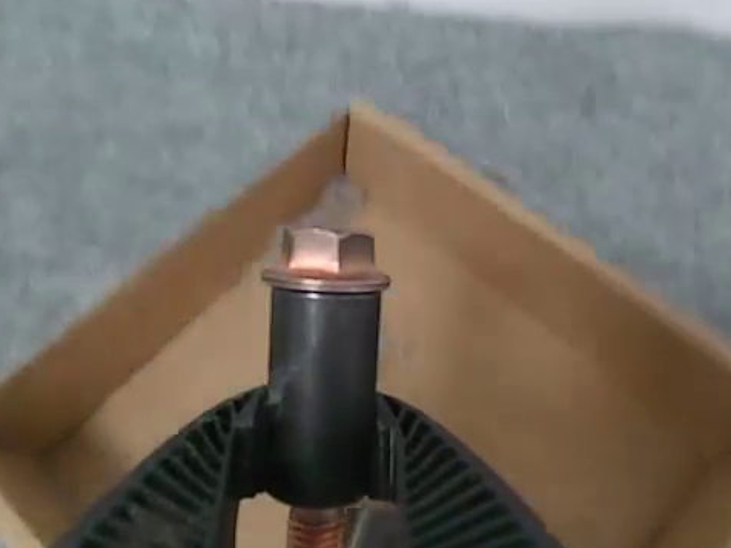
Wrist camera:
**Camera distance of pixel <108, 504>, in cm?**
It's about 9.1 cm away.

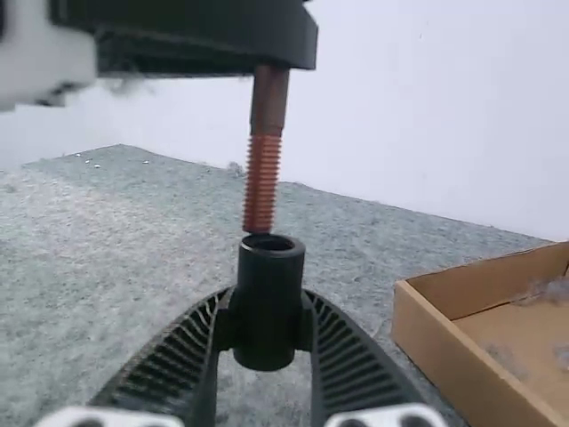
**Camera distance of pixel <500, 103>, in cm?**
It's about 36.2 cm away.

